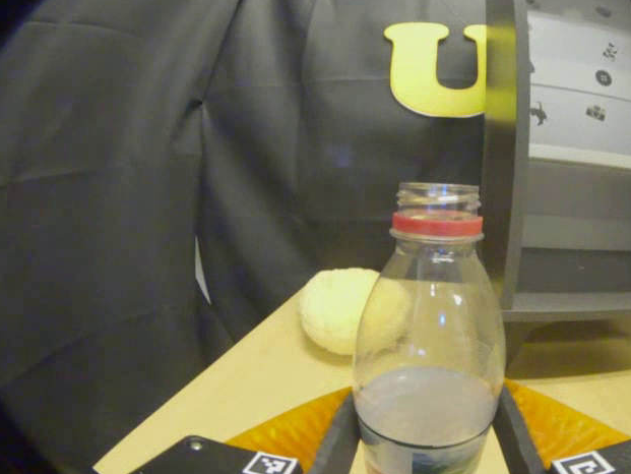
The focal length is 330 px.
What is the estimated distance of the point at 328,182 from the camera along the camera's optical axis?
75.8cm

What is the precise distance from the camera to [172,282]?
0.779 m

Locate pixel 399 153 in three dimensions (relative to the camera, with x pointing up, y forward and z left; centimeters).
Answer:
(21.7, 69.4, -18.3)

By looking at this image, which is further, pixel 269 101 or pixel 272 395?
pixel 269 101

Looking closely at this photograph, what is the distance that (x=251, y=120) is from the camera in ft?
2.578

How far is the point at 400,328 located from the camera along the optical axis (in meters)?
0.105

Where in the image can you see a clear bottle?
(431, 305)

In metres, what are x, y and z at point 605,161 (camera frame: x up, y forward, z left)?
(0.097, 0.235, -0.300)

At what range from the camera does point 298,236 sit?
819 mm

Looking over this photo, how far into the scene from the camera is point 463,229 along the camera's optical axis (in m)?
0.098

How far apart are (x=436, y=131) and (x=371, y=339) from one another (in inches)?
26.50

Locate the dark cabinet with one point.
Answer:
(502, 114)

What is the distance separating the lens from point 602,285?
1.021 ft

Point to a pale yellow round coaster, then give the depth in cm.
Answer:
(344,308), 44.2 cm

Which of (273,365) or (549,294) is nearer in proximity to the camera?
(549,294)

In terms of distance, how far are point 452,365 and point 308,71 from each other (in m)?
0.817

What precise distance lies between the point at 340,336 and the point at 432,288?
1.181ft

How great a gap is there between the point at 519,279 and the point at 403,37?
68.8cm

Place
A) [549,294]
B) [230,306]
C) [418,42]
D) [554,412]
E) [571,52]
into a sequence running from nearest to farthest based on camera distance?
[554,412], [549,294], [571,52], [418,42], [230,306]

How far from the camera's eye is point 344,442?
0.105m
